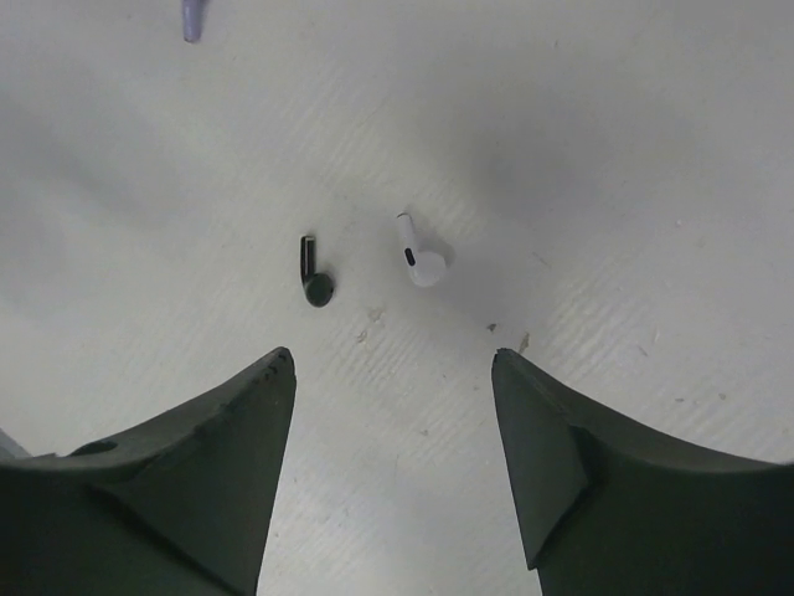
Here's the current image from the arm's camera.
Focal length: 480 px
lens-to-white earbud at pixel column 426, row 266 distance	22cm
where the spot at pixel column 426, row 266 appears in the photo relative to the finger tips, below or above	Above
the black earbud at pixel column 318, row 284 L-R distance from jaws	Left: 4cm
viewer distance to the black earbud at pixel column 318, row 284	22cm
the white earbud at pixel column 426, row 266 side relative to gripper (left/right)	Right
